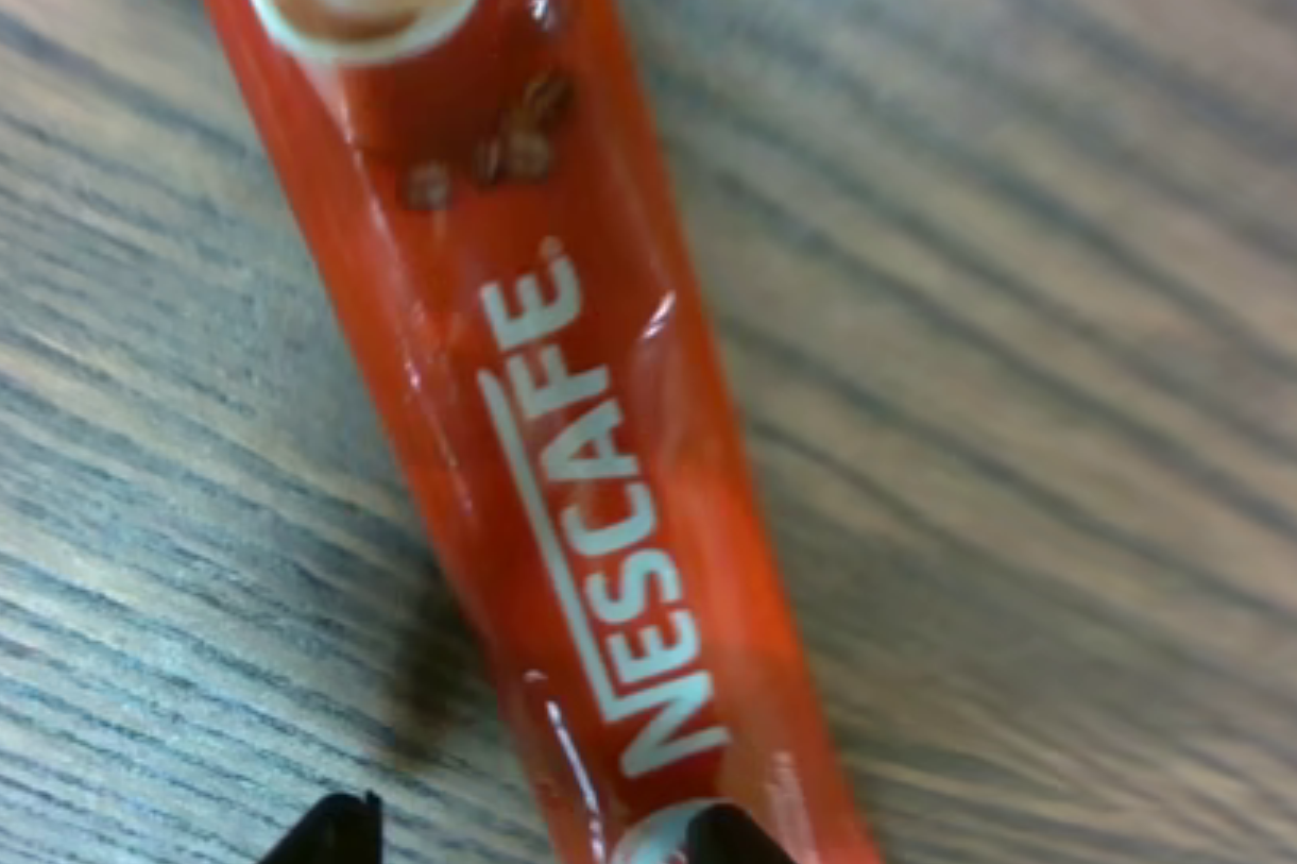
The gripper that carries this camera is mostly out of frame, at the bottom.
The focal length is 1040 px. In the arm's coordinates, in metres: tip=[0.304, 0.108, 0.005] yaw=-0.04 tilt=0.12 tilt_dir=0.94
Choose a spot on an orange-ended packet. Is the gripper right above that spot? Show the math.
Orange-ended packet: pixel (425, 43)
Spot straight below the gripper: (533, 810)
Error right in the image ≈ -0.008 m
Error up in the image ≈ 0.069 m
Image right, in the arm's axes = (cos(yaw), sin(yaw)) = (cos(-0.04), sin(-0.04)) = (0.999, -0.040)
Image up, in the arm's axes = (-sin(yaw), cos(yaw)) = (0.040, 0.999)
Move = error right × image right + error up × image up = -0.008 × (0.999, -0.040) + 0.069 × (0.040, 0.999) = (-0.005, 0.069) m
Target = tip + move = (0.304, 0.108) + (-0.005, 0.069) = (0.299, 0.177) m
Distance to move = √((-0.005)² + 0.069²) = 0.069 m
Lined up (within 0.02 m)? 0.069 ≥ 0.02, so no
